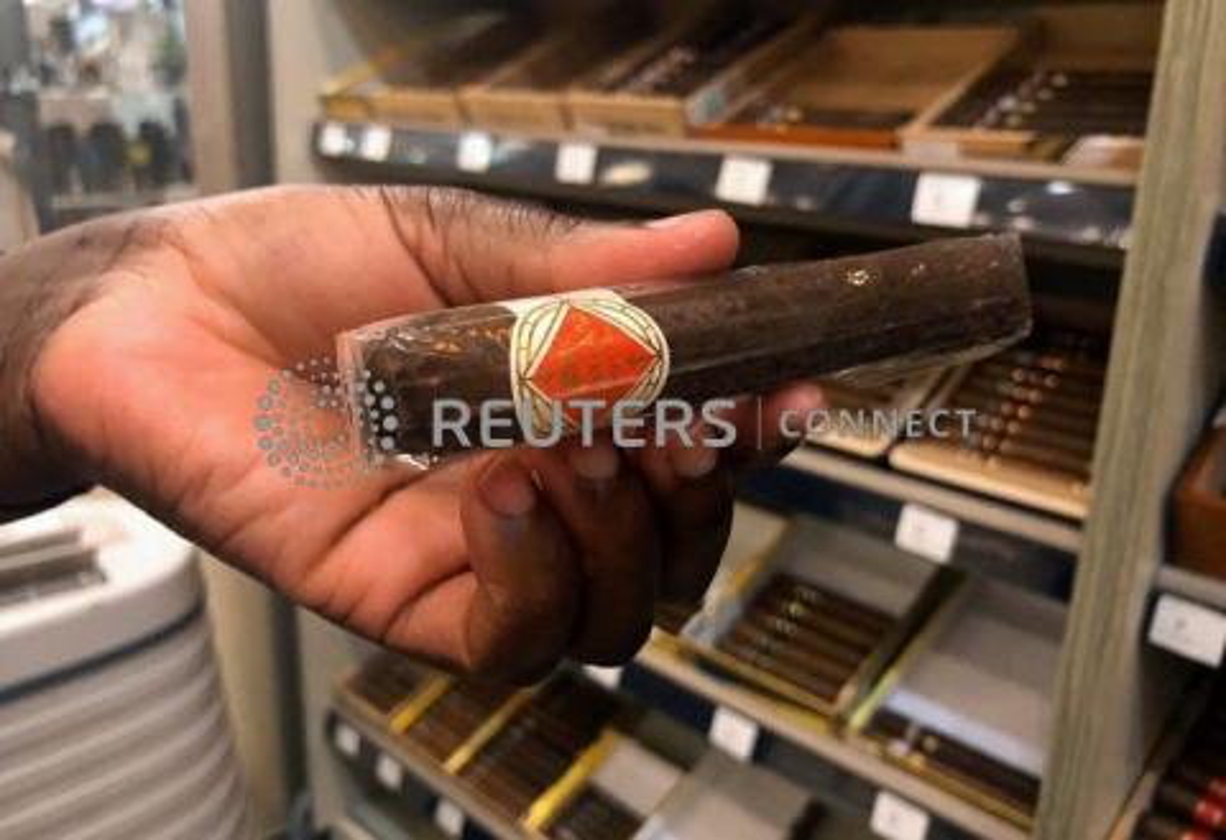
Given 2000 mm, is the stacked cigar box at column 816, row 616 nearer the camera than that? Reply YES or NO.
YES
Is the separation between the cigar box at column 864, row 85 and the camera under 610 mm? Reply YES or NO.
NO
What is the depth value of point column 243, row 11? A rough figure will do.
Point column 243, row 11 sits about 1235 mm away.
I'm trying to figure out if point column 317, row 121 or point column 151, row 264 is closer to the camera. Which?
That's point column 151, row 264.
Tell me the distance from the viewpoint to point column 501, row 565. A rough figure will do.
634 mm, roughly.
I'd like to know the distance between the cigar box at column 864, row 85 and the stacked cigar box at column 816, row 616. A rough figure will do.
Estimated: 360 mm.
